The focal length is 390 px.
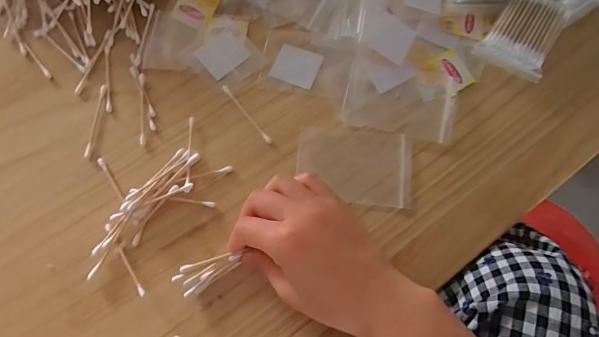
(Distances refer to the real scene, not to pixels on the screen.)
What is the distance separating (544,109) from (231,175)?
11.70 inches

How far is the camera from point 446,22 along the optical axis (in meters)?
0.388

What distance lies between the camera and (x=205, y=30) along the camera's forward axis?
1.214ft

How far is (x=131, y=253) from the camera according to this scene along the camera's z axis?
306 millimetres

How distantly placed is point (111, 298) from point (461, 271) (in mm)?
278

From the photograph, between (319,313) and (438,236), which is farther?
(438,236)

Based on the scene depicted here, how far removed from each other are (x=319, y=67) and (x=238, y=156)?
116mm

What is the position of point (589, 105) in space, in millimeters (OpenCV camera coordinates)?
(275, -60, 368)

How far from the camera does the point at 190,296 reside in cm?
29.7

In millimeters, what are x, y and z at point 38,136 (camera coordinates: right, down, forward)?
(-225, -27, 333)

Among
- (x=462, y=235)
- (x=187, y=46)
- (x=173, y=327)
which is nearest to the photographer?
(x=173, y=327)

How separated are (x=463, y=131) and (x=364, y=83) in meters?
0.099

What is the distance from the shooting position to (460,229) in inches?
12.69

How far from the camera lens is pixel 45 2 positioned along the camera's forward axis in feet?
1.180

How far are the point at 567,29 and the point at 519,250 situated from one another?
24.8 cm

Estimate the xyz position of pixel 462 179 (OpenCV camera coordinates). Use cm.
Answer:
(14.1, 1.0, 33.6)

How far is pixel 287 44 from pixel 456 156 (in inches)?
7.44

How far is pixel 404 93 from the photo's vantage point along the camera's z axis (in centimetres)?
36.0

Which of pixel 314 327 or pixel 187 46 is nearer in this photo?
pixel 314 327

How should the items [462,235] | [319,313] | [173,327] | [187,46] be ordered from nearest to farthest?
[319,313] < [173,327] < [462,235] < [187,46]

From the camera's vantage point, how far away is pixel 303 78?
36.2 cm

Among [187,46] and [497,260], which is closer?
[497,260]

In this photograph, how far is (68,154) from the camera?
0.329 meters
